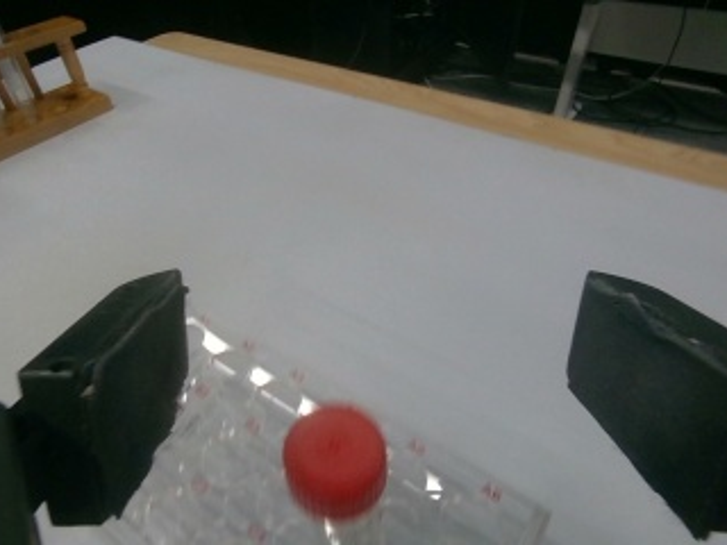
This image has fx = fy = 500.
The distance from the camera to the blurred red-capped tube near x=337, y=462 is 3.7 inches.
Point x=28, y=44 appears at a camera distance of 16.1 inches.
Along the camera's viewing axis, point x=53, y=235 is 13.6 inches out.
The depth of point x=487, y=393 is 10.0 inches.
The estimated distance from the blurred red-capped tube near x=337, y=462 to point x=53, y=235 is 13.5 inches.
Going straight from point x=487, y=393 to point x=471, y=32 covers 80.5 inches.
